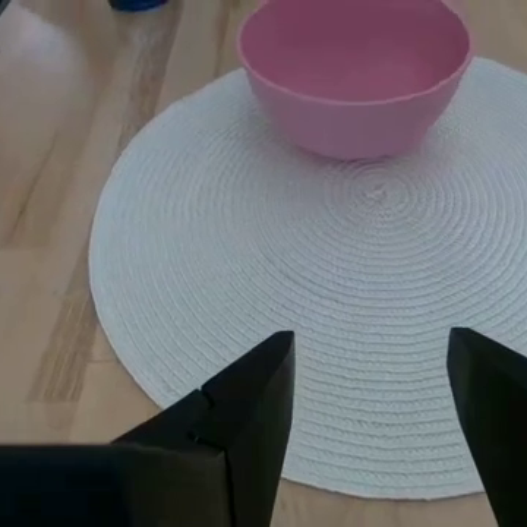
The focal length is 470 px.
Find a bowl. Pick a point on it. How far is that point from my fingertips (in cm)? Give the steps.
Where the fingertips would meet: at (370, 346), depth ≈ 10.9 cm
Bowl: at (356, 63), depth ≈ 36.5 cm
Forward = object depth - fingertip depth = 36.5 - 10.9 = 25.6 cm
Right of the fingertips ≈ 1.4 cm
Down from the fingertips ≈ -17.5 cm
Straight-line distance = sqrt(forward^2 + right^2 + down^2) = sqrt(25.6^2 + 1.4^2 + (-17.5)^2) = 31.0 cm
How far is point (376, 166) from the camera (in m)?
0.33
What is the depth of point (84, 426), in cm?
23.1
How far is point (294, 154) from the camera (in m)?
0.34
